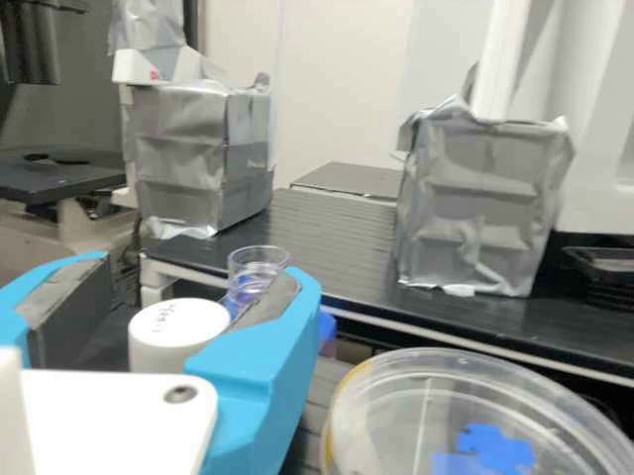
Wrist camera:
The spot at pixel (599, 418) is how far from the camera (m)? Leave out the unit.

0.142

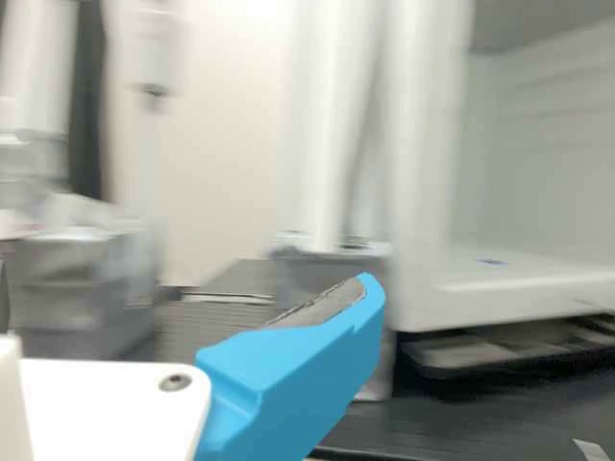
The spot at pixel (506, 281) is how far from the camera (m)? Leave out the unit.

0.363

